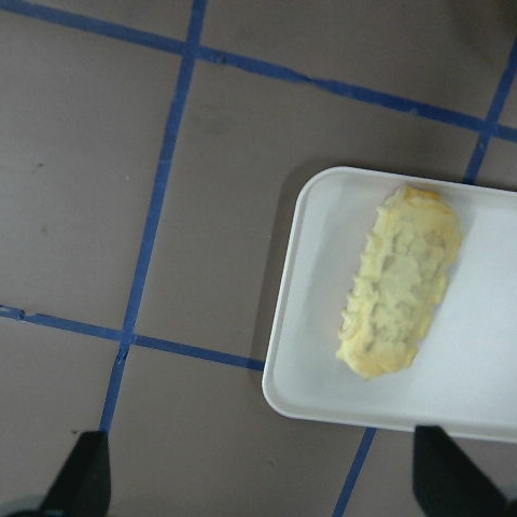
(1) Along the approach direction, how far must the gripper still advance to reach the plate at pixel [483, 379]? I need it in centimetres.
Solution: about 27.9 cm
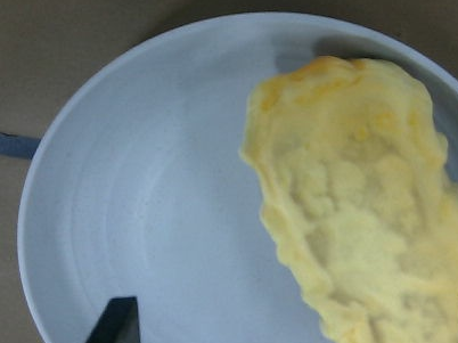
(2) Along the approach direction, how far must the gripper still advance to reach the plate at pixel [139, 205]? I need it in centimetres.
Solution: about 7.0 cm
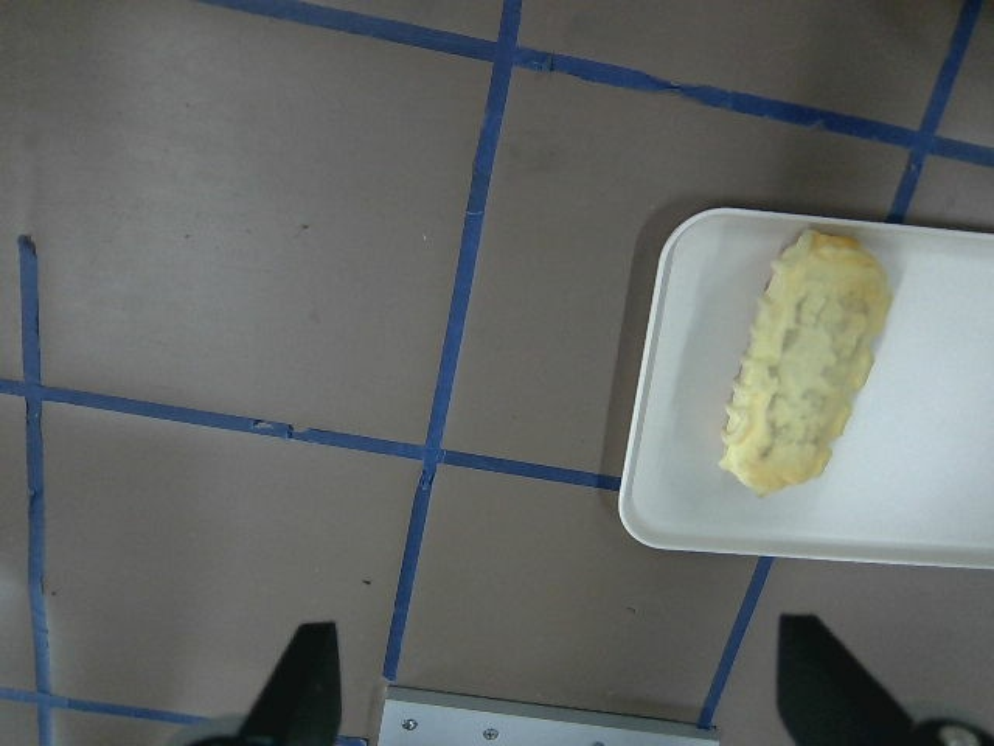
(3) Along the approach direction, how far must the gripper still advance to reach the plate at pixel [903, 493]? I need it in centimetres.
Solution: about 31.1 cm
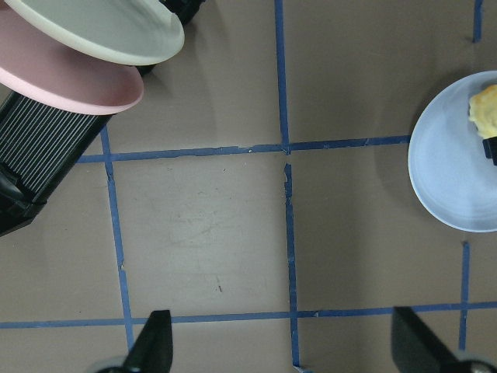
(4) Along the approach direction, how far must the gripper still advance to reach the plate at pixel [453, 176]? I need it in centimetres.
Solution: about 32.2 cm
